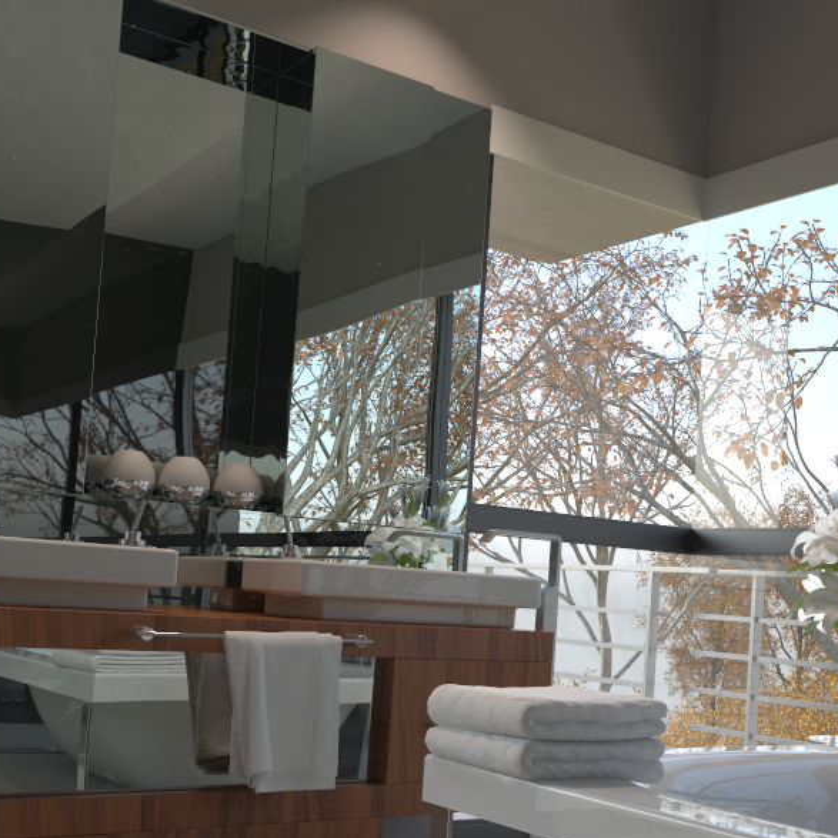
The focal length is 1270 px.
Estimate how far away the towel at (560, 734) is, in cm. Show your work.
Endpoints: (426, 737), (663, 743)
Physical span ≈ 41.2 cm
Span in pixels = √((663 − 426)² + (743 − 737)²) = 237 px
Depth = focal length × physical span ÷ span in pixels = 1270 × 41.2 ÷ 237 = 220.8 cm
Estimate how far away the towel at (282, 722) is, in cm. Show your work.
Endpoints: (283, 631), (282, 791)
Physical span ≈ 36.7 cm
Span in pixels = √((283 − 282)² + (791 − 631)²) = 160 px
Depth = focal length × physical span ÷ span in pixels = 1270 × 36.7 ÷ 160 = 291.3 cm
